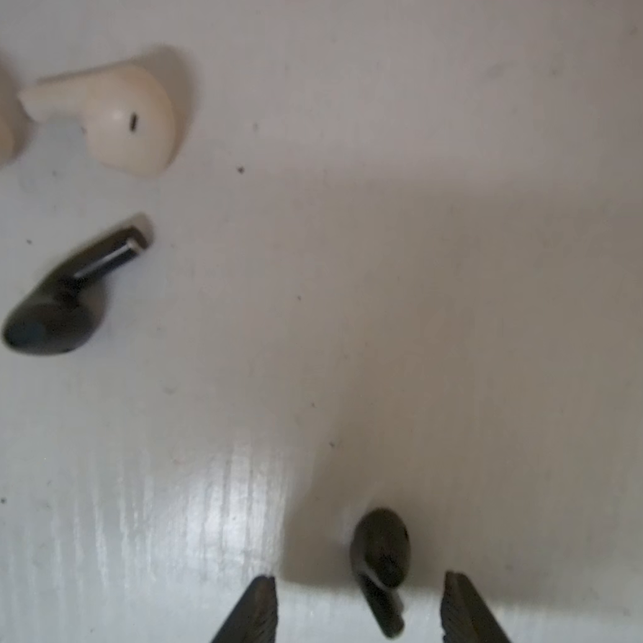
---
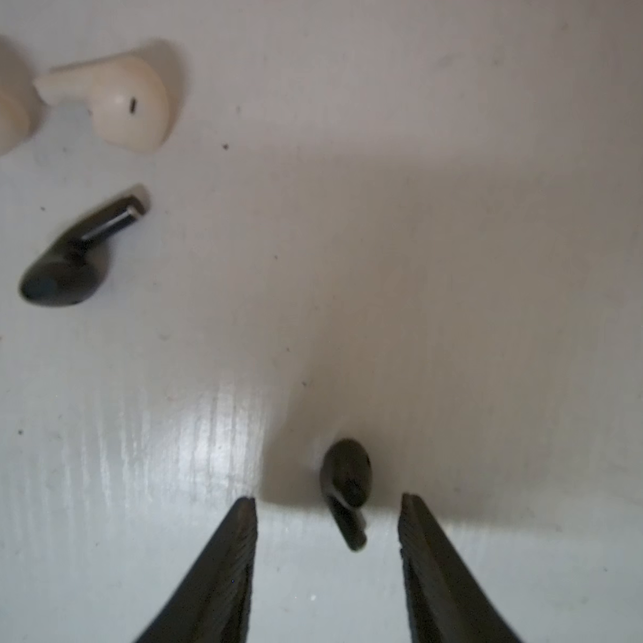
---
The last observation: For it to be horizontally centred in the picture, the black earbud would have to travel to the right.
